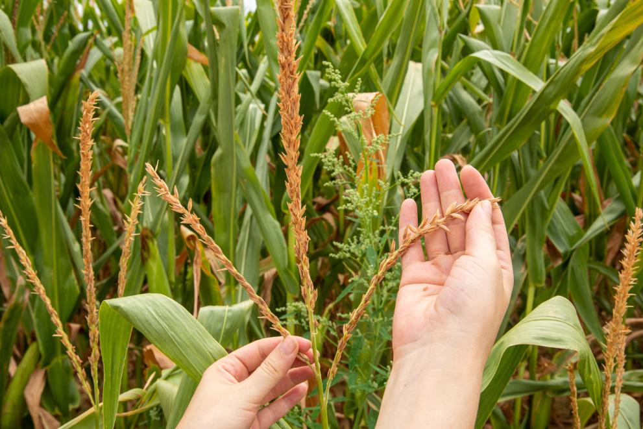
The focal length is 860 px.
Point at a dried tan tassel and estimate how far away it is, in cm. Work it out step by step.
Pixel: (85, 226)
Endpoints: (91, 94), (96, 403)
Size in pixels = sqrt((96 - 91)**2 + (403 - 94)**2) = 309 px
Real size ~ 29.5 cm
Depth = focal length * real size / size in pixels = 860 * 29.5 / 309 = 82.1 cm
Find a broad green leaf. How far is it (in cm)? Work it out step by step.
Pixel: (225, 134)
Endpoints: (225, 7), (231, 289)
Size in pixels = sqrt((231 - 225)**2 + (289 - 7)**2) = 282 px
Real size ~ 38.1 cm
Depth = focal length * real size / size in pixels = 860 * 38.1 / 282 = 116.2 cm
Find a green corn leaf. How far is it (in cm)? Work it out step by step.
Pixel: (540, 334)
Endpoints: (482, 382), (581, 328)
Size in pixels = sqrt((581 - 482)**2 + (382 - 328)**2) = 113 px
Real size ~ 12.0 cm
Depth = focal length * real size / size in pixels = 860 * 12.0 / 113 = 91.3 cm
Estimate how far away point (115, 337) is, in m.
0.897
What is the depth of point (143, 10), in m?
1.404
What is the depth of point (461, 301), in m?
0.854
